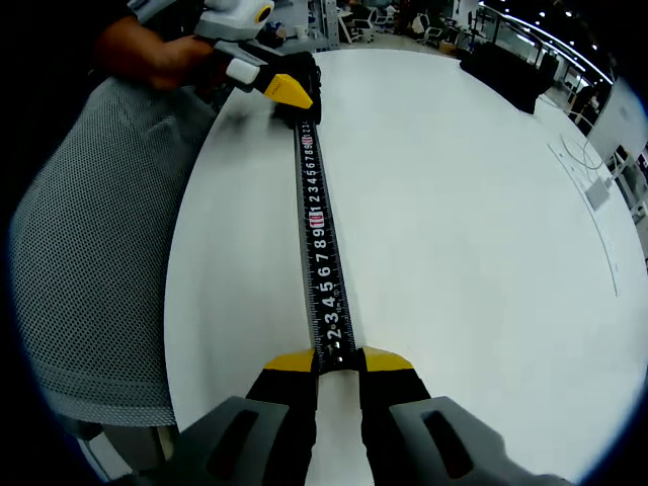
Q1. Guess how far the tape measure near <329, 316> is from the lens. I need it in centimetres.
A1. 12.1 centimetres

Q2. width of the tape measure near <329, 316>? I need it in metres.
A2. 0.024 metres

